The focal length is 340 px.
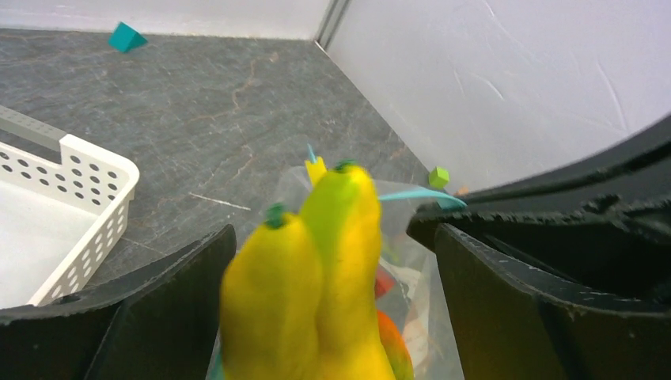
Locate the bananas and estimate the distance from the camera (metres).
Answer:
[332, 261], 0.097 metres

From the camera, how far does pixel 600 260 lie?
0.368ft

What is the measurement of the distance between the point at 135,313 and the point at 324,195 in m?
0.05

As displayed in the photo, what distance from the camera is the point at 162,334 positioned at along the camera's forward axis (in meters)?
0.09

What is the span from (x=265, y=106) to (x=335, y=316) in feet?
1.55

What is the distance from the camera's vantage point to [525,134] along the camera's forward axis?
527mm

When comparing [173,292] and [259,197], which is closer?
[173,292]

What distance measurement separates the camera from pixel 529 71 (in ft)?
1.65

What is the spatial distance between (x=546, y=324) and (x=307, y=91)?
1.895 ft

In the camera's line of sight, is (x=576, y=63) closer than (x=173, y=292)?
No

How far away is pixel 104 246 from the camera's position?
281 mm

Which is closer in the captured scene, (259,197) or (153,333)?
(153,333)

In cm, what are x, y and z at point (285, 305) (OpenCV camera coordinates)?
(-1.4, 3.0, 8.9)

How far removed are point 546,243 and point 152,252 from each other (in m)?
0.33

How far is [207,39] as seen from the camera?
56.4cm

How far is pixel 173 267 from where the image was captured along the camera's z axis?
96 millimetres

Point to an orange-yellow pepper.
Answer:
(392,340)

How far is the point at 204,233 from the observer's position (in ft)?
1.18

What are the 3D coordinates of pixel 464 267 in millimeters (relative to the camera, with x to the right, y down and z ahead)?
(42, 26, 116)
